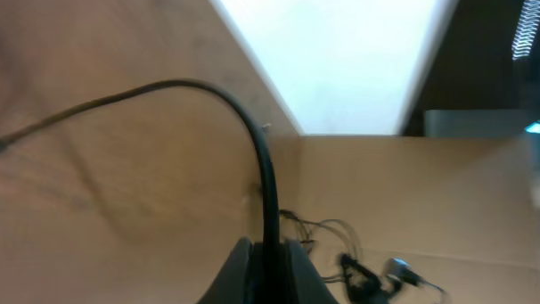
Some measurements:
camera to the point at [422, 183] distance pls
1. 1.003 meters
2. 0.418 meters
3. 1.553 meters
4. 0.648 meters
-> 1
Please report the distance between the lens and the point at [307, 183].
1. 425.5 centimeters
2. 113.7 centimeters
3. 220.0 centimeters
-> 2
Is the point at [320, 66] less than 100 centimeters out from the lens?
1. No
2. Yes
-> 2
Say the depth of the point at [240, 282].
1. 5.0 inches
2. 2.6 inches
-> 2
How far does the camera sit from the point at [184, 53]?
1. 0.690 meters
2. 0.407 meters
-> 2
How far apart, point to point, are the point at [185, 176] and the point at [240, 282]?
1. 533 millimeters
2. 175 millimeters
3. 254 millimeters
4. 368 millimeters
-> 4
